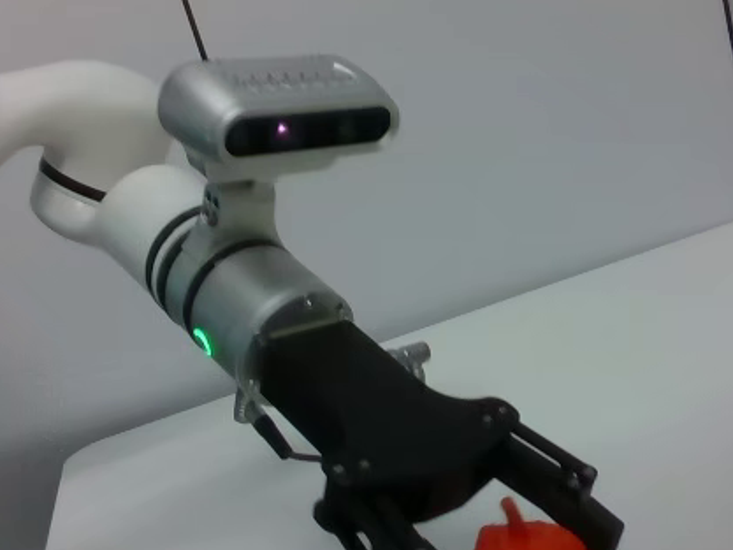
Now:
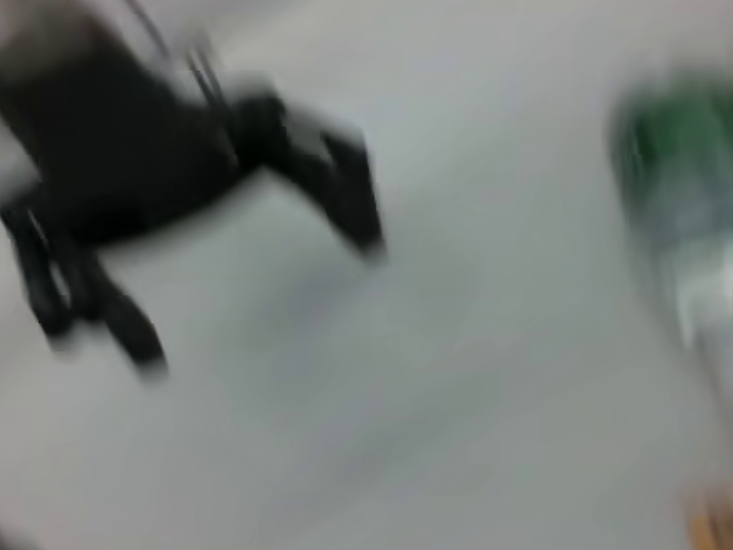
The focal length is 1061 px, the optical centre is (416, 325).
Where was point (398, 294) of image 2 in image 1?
out of view
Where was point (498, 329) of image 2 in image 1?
out of view
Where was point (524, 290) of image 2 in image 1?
out of view
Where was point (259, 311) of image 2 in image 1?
out of view
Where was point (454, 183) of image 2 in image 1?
hidden
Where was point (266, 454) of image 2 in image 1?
out of view
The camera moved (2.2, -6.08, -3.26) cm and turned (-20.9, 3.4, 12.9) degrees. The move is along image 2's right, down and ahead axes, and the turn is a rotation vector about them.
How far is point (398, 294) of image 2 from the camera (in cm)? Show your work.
Same point in image 1: out of view, so can't triangulate
Estimated depth ≈ 52.4 cm
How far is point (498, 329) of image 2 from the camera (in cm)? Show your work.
Same point in image 1: out of view, so can't triangulate
Estimated depth ≈ 47.1 cm
